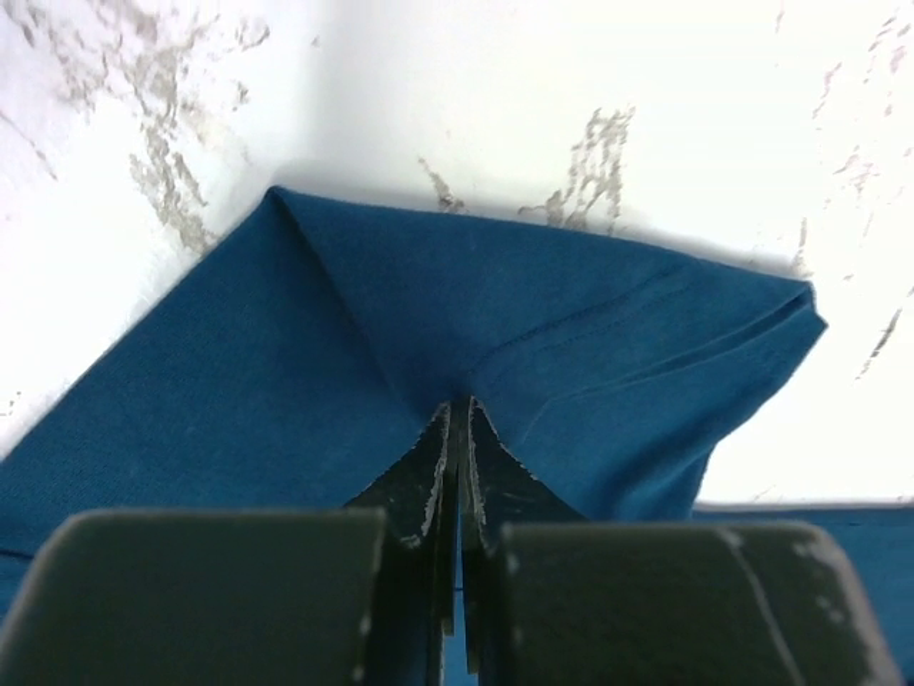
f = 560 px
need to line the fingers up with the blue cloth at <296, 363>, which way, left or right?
left
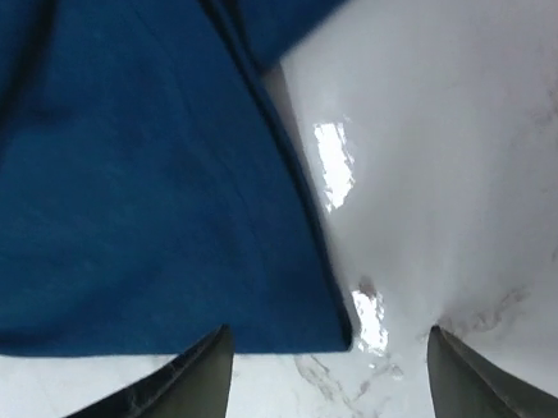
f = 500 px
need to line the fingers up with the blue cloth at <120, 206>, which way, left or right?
left
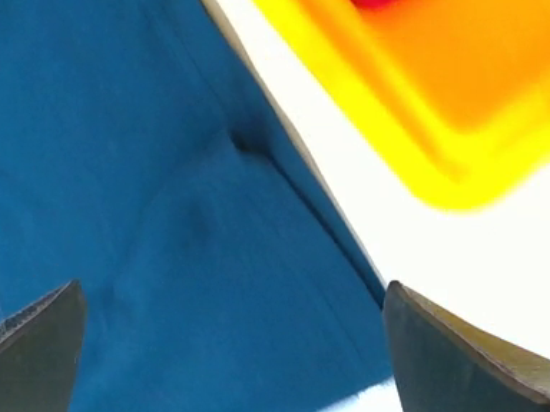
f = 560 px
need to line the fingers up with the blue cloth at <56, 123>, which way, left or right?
left
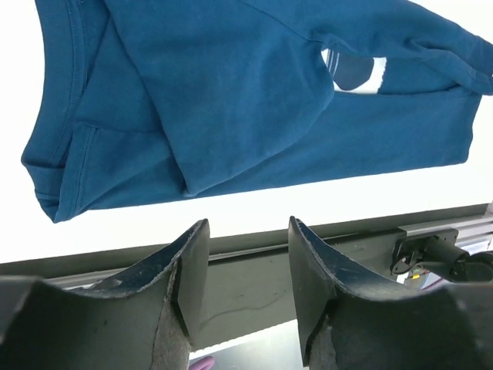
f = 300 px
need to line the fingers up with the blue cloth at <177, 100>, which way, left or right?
left
